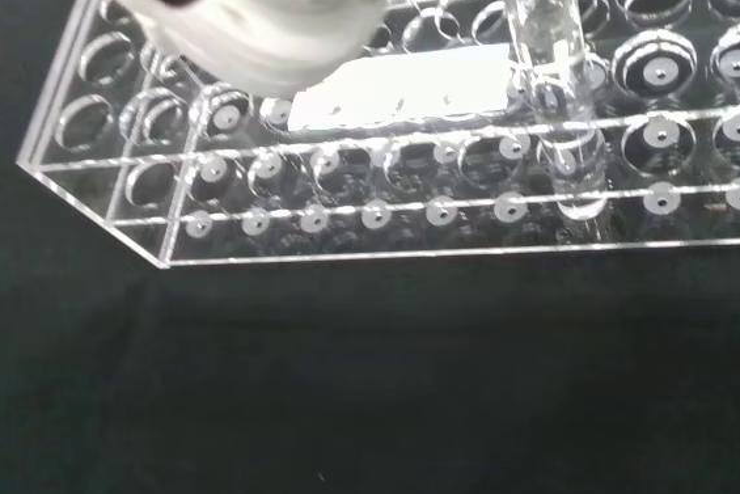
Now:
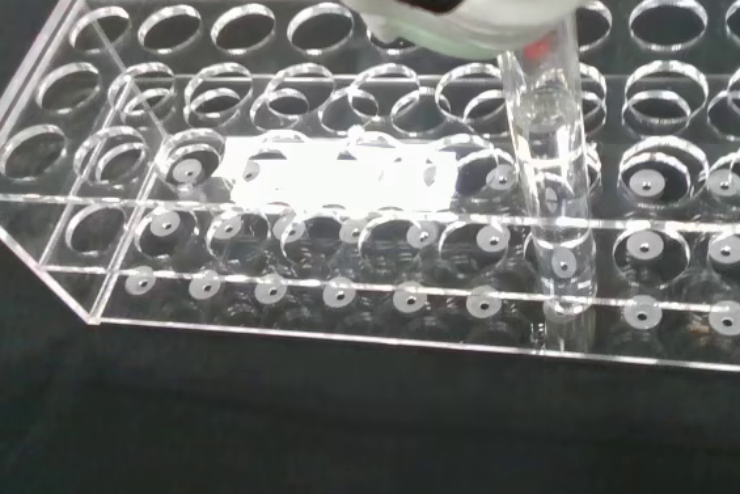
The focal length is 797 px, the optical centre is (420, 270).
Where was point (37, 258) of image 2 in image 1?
[104, 216]
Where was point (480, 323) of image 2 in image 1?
[511, 226]
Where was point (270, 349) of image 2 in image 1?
[322, 273]
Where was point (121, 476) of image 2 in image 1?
[208, 398]
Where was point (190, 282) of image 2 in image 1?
[242, 221]
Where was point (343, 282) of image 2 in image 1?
[377, 205]
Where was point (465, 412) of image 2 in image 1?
[503, 310]
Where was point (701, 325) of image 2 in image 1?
[718, 204]
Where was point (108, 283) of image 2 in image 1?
[171, 230]
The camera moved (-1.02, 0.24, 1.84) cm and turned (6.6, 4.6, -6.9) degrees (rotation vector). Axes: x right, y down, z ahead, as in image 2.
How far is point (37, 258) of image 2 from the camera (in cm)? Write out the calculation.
Same point in image 1: (104, 216)
Lens distortion: small
Corrected for the turn = (104, 216) rotated by (-6.6, -4.6, 6.9) degrees = (33, 265)
Shift in y = 265 - 258 = 7 px, too small to triangulate
Depth by eye ≈ 24.3 cm
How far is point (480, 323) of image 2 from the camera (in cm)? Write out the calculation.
Same point in image 1: (511, 226)
Lens distortion: small
Corrected for the turn = (511, 226) rotated by (-6.6, -4.6, 6.9) degrees = (446, 325)
Shift in x = 446 - 480 = -34 px
Pixels from centre = 446 - 420 = 26 px
Depth = (focal length × move right - pixels from centre × move ahead) / shift = (797 × (-1.02) - 26 × 1.84) / (-34) = (-812.94 - 47.84) / (-34) = -860.78 / (-34) = 25.3 cm
